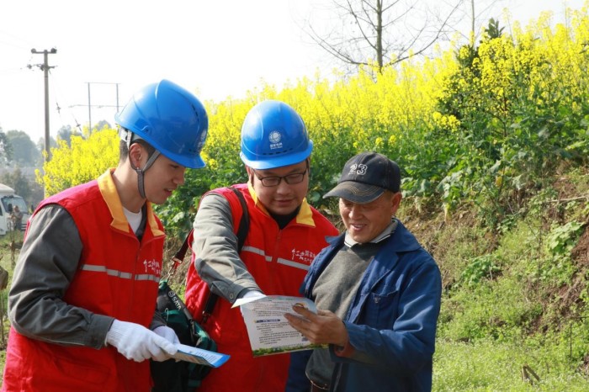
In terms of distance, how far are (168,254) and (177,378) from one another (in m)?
7.54

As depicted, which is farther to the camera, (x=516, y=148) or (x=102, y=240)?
(x=516, y=148)

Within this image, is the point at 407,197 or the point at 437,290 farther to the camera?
the point at 407,197

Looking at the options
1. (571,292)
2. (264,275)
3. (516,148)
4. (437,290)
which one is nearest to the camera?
(437,290)

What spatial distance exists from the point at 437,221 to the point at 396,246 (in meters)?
4.89

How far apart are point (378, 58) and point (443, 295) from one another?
7.27m

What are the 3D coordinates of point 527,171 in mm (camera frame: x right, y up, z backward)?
(2240, 238, -6801)

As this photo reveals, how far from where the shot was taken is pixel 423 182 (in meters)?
7.42

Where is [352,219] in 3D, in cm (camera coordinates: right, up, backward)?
(22, -9, -272)

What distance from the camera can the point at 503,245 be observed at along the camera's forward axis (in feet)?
21.4

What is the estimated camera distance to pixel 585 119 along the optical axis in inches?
258

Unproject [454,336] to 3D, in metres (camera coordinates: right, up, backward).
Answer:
(1.31, -1.14, -5.79)

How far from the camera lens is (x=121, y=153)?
2807 millimetres

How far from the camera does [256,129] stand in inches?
124

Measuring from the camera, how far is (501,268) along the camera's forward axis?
6.29 m

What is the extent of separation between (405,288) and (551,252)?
3.92 metres

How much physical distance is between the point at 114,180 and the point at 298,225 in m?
0.87

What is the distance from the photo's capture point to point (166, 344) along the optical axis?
2520 millimetres

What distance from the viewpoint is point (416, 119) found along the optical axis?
8.41 metres

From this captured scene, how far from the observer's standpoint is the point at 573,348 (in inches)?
198

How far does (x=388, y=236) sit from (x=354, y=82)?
24.1ft

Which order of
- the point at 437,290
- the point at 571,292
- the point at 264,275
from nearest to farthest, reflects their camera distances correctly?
the point at 437,290 < the point at 264,275 < the point at 571,292

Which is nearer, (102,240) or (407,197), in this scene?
(102,240)
